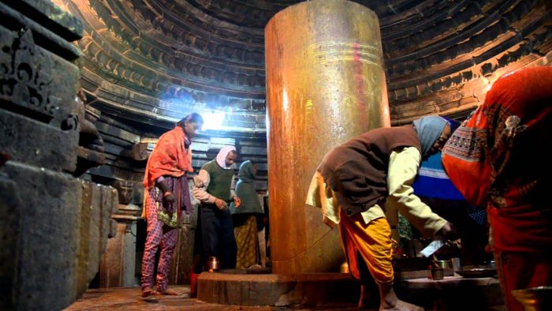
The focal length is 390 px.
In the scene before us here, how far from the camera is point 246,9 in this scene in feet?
25.6

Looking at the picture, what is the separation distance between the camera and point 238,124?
24.2ft

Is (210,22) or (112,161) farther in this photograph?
(210,22)

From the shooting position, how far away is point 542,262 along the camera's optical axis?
4.64ft

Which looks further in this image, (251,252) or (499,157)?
(251,252)

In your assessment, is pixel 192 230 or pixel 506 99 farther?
pixel 192 230

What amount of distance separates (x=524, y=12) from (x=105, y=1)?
20.7 ft

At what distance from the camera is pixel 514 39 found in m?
6.09

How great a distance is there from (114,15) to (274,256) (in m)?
4.59

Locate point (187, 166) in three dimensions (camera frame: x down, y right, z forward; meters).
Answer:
(0.12, -0.89, 3.91)

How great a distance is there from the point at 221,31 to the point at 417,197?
6.46 metres

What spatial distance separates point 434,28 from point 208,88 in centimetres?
440

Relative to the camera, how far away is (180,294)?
3807 mm

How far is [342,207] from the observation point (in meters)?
2.21

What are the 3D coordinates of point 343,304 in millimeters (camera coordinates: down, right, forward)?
(1007, 457, 2629)

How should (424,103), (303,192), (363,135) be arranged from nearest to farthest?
1. (363,135)
2. (303,192)
3. (424,103)

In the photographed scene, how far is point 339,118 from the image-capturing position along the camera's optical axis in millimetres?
3514

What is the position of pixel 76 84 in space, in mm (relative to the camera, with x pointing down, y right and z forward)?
(-288, -813, 1584)

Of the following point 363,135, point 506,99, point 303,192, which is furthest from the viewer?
point 303,192

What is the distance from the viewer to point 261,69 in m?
8.04

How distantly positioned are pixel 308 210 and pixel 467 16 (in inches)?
215

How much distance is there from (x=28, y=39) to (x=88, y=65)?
4.68 meters

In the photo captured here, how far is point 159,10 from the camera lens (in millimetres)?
6785
